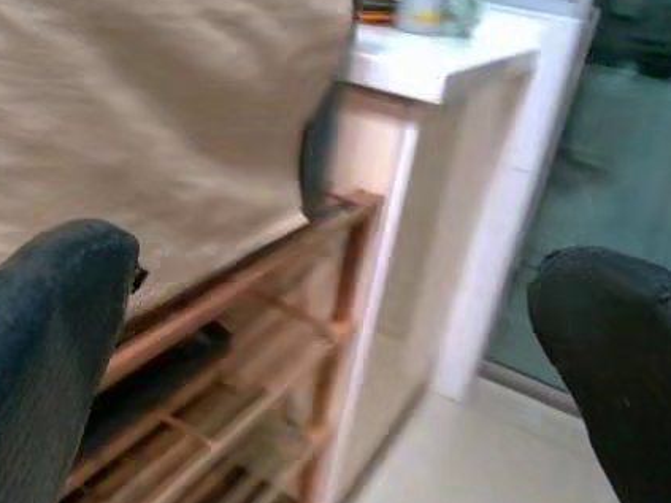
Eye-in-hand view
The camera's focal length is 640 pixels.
Quick one: depth of the narrow white cabinet at 446,191 (centimeters)? Leave out the unit. 94.8
distance camera point 57,56
Give it in centimeters. Leave out the unit. 30.8
So how far away from us is point 105,21 in this picture (centimeters)? Leave out the unit. 32.2
From the camera's point of view, is point 65,184 or point 384,459 farther away? point 384,459
Report the depth value at point 357,281. Give it in centimeters. Leave out the unit. 84.2
Next: point 590,15 or point 186,178, which is closer to the camera? point 186,178
